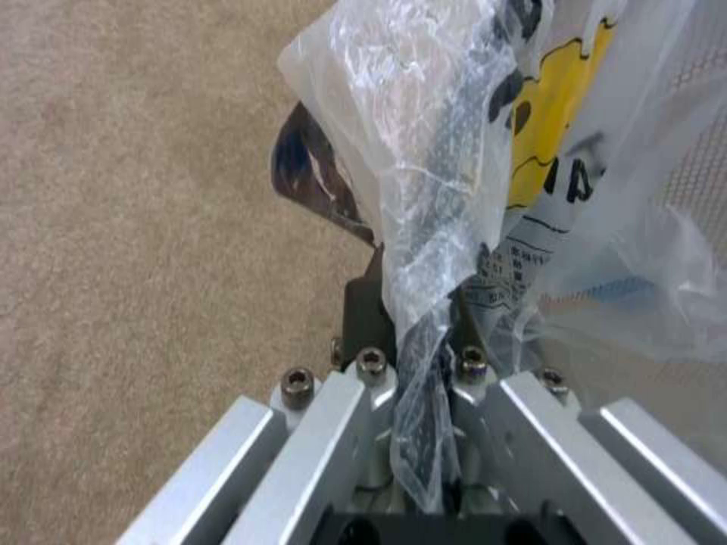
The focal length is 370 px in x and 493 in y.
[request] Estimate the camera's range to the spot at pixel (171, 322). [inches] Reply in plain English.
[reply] From the lens, the spot at pixel (171, 322) is about 12.6 in away.
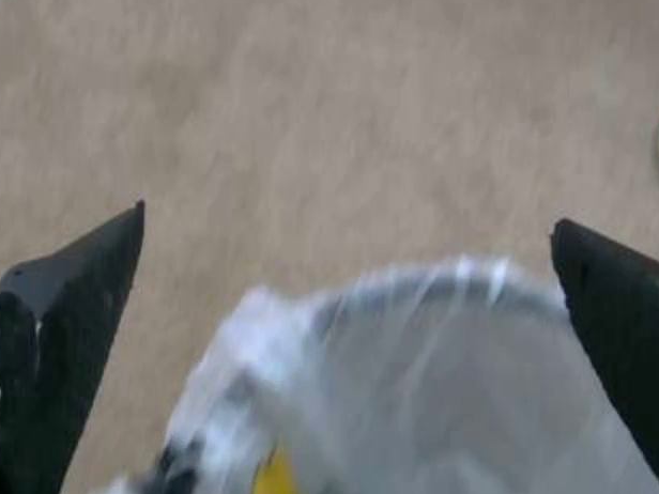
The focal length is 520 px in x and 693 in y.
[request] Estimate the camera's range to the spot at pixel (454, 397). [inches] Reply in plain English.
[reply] From the lens, the spot at pixel (454, 397) is about 9.2 in away.
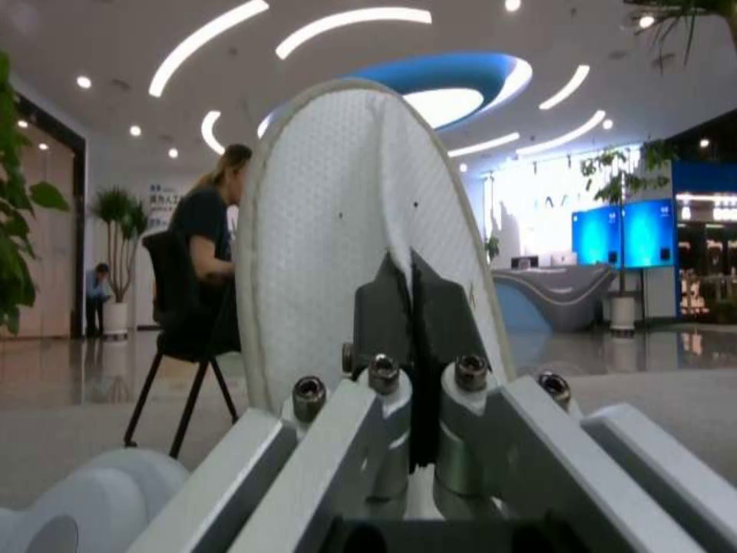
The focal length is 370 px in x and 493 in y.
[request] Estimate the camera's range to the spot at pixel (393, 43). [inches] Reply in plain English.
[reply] From the lens, the spot at pixel (393, 43) is about 183.4 in away.
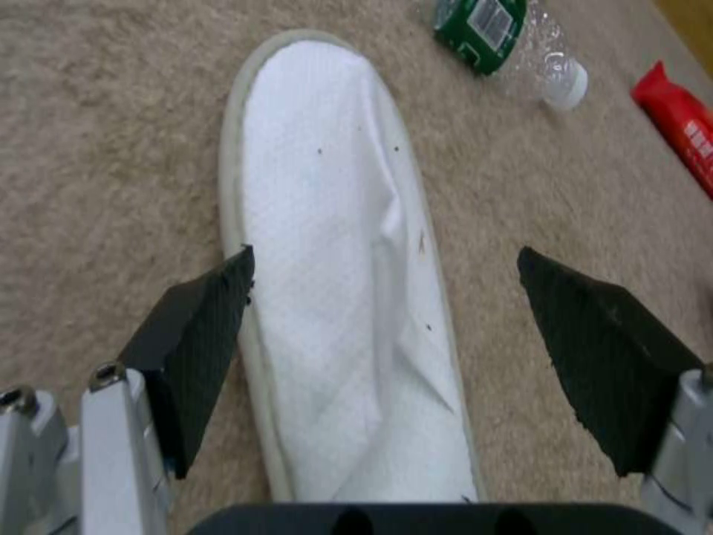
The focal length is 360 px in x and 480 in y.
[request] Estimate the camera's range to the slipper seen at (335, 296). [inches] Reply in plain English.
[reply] From the lens, the slipper seen at (335, 296) is about 5.8 in away.
